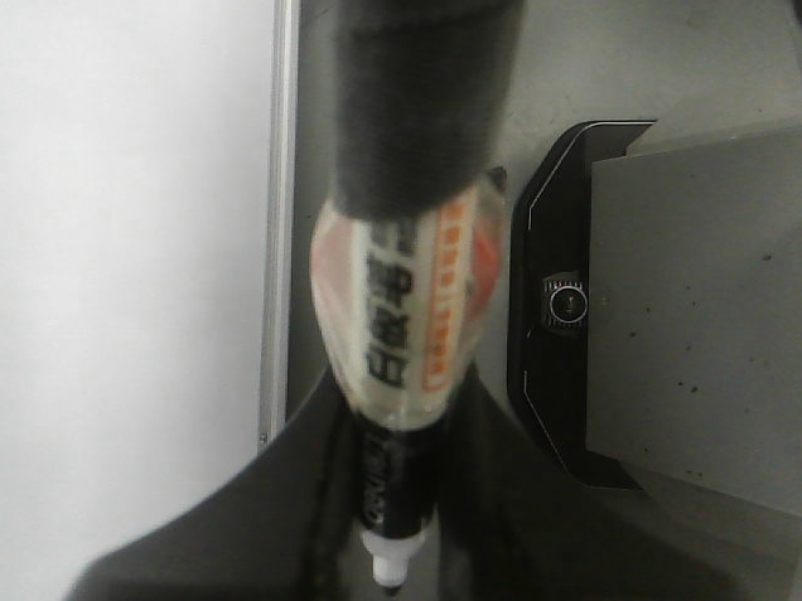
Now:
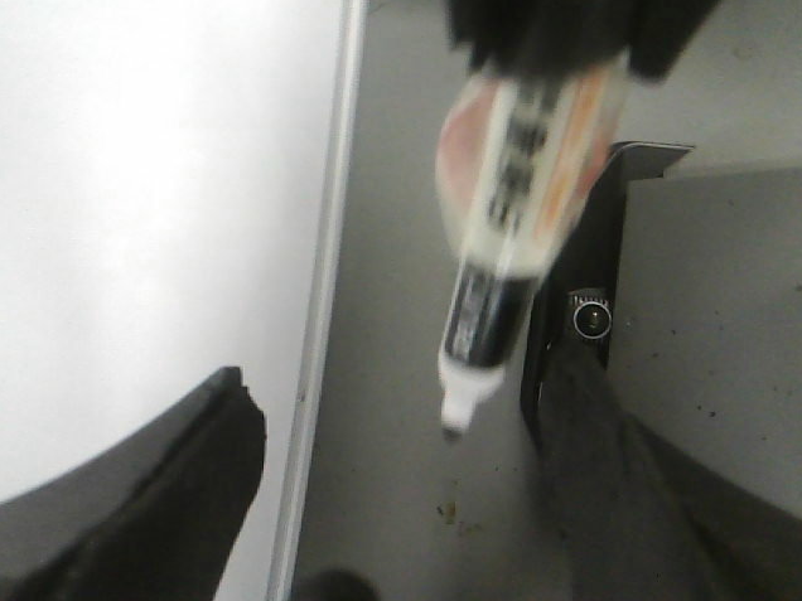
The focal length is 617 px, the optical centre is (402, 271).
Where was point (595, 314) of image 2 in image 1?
[571, 298]
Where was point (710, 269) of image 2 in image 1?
[678, 244]
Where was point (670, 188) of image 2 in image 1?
[632, 167]
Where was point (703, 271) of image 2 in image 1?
[671, 247]
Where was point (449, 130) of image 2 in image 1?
moved
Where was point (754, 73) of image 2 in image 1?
[708, 41]
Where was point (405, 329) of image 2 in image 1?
hidden
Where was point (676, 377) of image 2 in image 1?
[655, 355]
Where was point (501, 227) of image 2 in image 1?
moved
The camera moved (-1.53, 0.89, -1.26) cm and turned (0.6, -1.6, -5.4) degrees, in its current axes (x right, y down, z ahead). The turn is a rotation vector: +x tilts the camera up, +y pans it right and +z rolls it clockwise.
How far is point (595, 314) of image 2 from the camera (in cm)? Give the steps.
Same point in image 1: (571, 298)
Lens distortion: small
Without the rotation = (571, 298) rotated by (-0.6, 1.6, 5.4) degrees = (586, 321)
Parallax in x = 586 - 595 = -9 px, too small to triangulate
Depth ~ 84.9 cm
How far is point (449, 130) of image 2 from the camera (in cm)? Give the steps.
Same point in image 1: it moved, so can't triangulate
Depth ~ 10.8 cm
